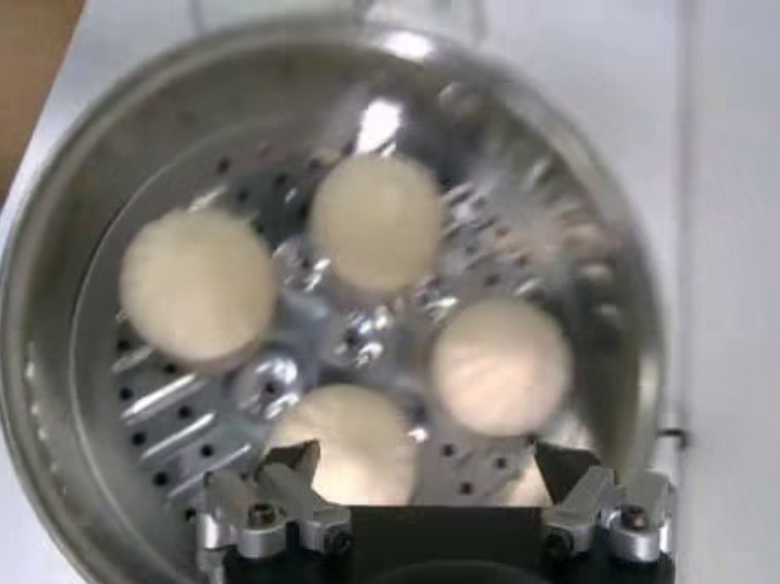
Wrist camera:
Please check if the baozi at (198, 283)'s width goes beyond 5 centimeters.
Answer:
yes
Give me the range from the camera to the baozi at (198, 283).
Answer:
Estimated at 27.3 centimeters.
